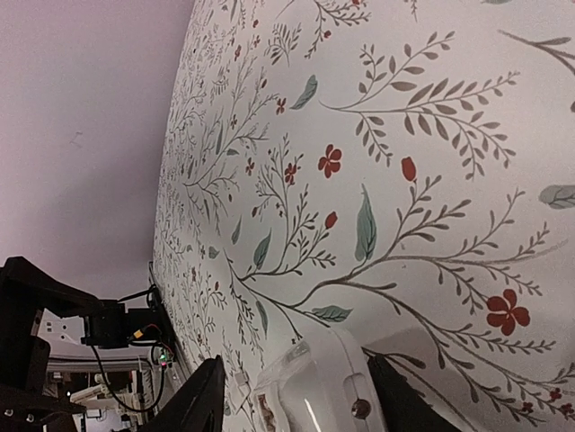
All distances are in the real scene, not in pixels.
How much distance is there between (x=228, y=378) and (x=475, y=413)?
0.736 ft

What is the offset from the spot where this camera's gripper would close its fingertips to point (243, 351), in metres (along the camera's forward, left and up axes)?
(0.131, 0.038, -0.055)

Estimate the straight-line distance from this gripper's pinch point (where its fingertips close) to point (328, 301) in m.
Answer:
0.055

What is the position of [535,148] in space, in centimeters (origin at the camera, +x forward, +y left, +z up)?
(6.8, -7.2, 1.9)

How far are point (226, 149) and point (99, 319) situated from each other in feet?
1.258

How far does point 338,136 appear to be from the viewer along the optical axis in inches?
5.71

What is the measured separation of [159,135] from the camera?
642 millimetres

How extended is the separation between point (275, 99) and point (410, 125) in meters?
0.117

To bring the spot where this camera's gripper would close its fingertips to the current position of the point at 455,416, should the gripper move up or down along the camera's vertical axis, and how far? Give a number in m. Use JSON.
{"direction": "down", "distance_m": 0.018}

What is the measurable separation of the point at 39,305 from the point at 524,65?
1.063 feet

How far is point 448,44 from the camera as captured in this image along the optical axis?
0.092 meters

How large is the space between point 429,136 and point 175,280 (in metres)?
0.419

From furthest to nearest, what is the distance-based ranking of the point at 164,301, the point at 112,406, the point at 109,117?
1. the point at 112,406
2. the point at 109,117
3. the point at 164,301

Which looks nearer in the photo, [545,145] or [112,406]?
[545,145]

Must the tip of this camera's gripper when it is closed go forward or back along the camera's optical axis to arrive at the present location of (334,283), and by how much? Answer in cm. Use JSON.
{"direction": "forward", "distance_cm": 4.8}

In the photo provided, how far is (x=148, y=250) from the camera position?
2.256 ft

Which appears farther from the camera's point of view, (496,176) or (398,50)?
(398,50)

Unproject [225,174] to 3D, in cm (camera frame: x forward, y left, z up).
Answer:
(27.1, 5.7, 3.6)

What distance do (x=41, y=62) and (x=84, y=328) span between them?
0.566 meters

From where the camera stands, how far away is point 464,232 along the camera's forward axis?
89 mm

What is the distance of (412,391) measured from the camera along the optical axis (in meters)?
0.066

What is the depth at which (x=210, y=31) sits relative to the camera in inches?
15.25

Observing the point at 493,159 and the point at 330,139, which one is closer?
the point at 493,159

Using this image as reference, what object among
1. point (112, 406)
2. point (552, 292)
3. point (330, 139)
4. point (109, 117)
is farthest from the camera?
point (112, 406)

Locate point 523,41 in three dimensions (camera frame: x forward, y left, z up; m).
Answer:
(0.067, -0.075, 0.055)

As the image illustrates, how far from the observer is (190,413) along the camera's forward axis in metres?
0.063

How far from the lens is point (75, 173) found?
0.567m
